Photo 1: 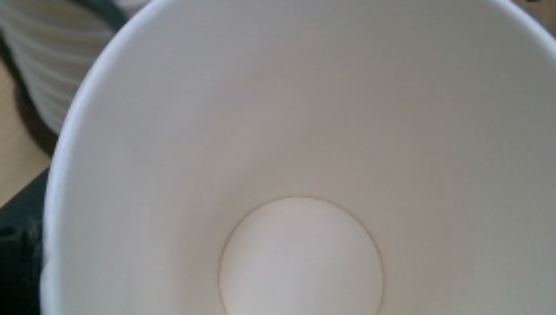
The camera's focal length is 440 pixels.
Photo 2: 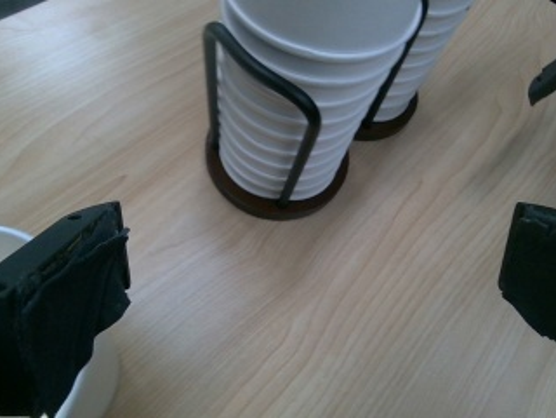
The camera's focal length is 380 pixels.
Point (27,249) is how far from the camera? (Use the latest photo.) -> The camera is 6.8 centimeters from point (27,249).
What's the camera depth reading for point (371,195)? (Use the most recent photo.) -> The camera is 28.6 centimeters from point (371,195).
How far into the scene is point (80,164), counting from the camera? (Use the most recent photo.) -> 26.3 centimeters or so.
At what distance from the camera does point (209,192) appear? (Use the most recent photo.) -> Close to 26.8 centimeters.
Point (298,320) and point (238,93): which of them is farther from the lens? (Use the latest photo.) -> Point (298,320), I'd say.
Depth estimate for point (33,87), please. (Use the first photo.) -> Looks like 18.9 centimeters.
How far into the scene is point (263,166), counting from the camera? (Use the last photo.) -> Roughly 22.3 centimeters.
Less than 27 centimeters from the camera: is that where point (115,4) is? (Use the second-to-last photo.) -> yes
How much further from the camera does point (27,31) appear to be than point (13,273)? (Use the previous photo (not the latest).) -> It's 8.6 centimeters deeper.
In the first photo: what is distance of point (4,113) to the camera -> The camera is 22.5 centimeters from point (4,113).
